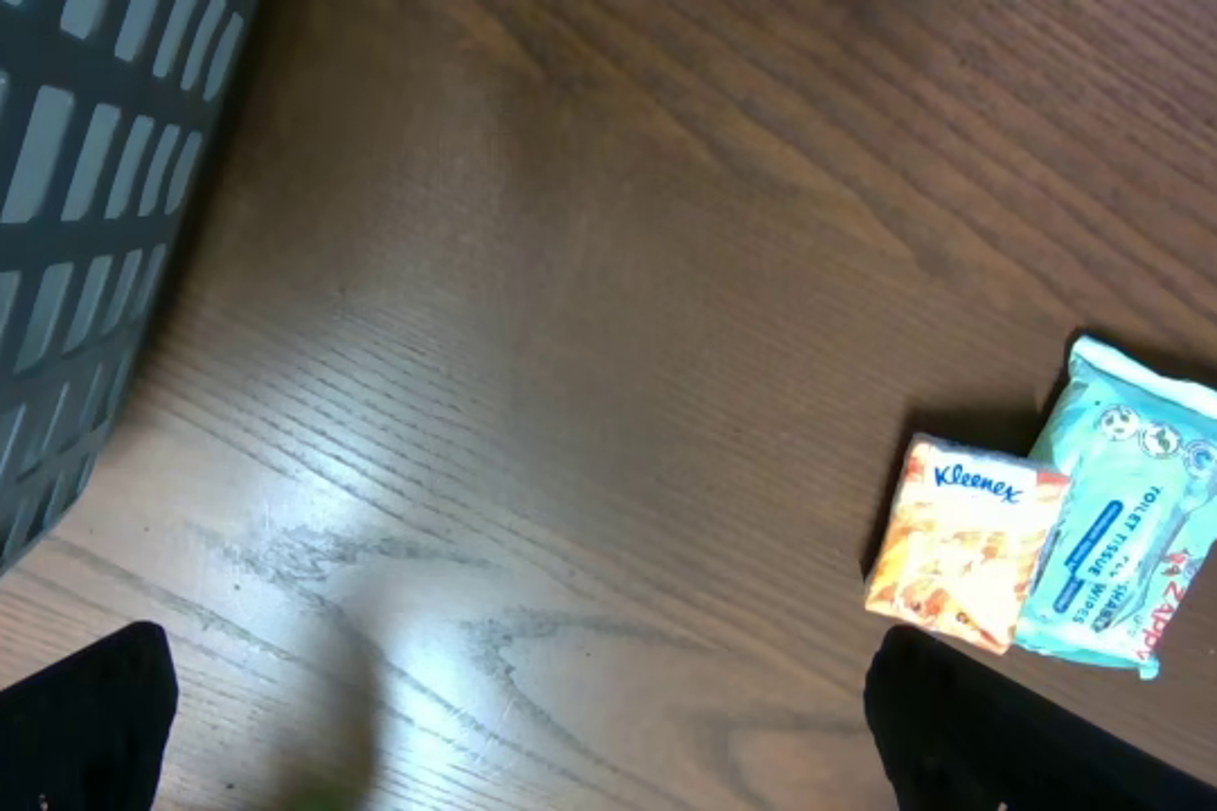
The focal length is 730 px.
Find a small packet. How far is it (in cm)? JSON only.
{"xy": [979, 496], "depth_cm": 28.0}
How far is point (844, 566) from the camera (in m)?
0.318
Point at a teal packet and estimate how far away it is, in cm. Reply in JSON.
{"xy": [1134, 438], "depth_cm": 28.2}
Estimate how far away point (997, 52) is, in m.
0.273
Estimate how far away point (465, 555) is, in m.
0.311
